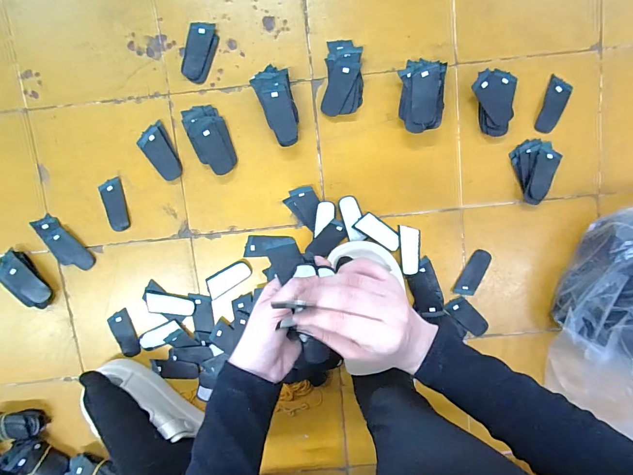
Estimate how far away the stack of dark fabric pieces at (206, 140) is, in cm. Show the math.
Opposite edges: (196, 106), (224, 175)
Real span ≈ 10.3 cm
Span in pixels = √((224 - 196)² + (175 - 106)²) = 74 px
Focal length ≈ 330 px
Distance from the camera = focal length · real span / span in pixels = 330 · 10.3 / 74 = 45.9 cm
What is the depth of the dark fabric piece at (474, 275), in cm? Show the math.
Opposite edges: (486, 251), (460, 295)
Real span ≈ 7.7 cm
Span in pixels = √((486 - 460)² + (295 - 251)²) = 51 px
Distance from the camera = focal length · real span / span in pixels = 330 · 7.7 / 51 = 49.8 cm
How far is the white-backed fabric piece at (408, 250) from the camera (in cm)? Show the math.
Opposite edges: (408, 226), (411, 275)
Real span ≈ 7.2 cm
Span in pixels = √((411 - 408)² + (275 - 226)²) = 49 px
Distance from the camera = focal length · real span / span in pixels = 330 · 7.2 / 49 = 48.5 cm
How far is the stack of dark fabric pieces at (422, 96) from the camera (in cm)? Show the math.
Opposite edges: (422, 59), (422, 132)
Real span ≈ 9.9 cm
Span in pixels = 132 - 59 = 73 px
Distance from the camera = focal length · real span / span in pixels = 330 · 9.9 / 73 = 44.8 cm
